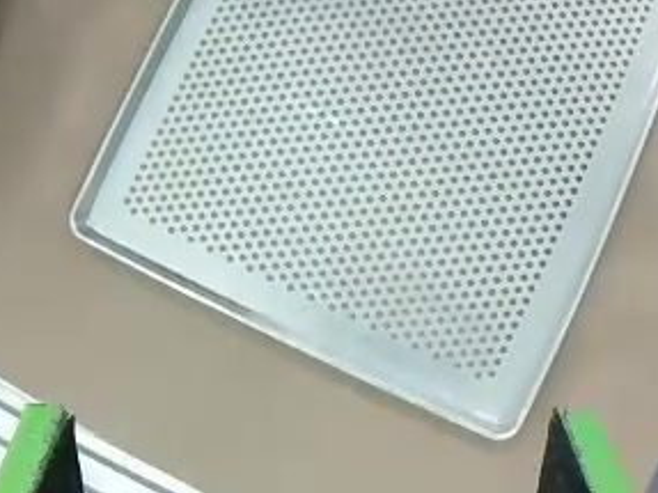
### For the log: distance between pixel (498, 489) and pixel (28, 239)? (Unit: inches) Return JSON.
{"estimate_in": 13.4}

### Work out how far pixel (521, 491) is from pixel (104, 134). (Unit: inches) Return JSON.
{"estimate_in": 13.7}

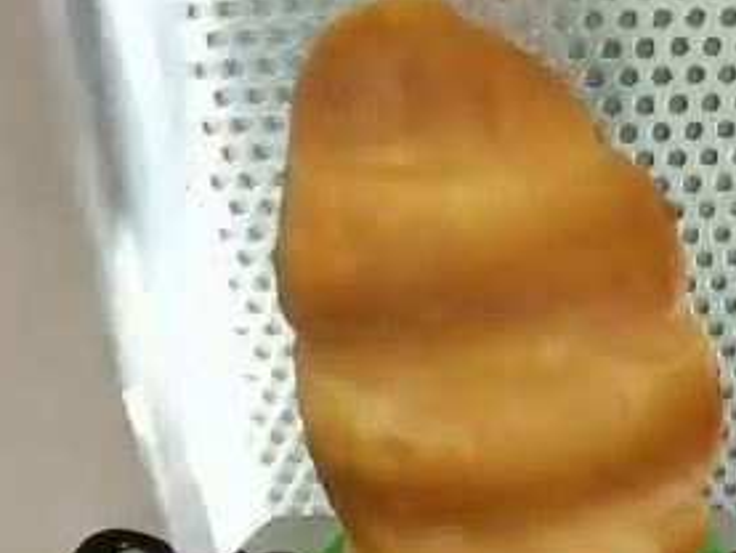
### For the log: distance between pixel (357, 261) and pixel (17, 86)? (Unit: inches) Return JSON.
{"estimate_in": 6.8}

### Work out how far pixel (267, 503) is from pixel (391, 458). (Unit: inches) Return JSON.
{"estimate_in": 7.7}

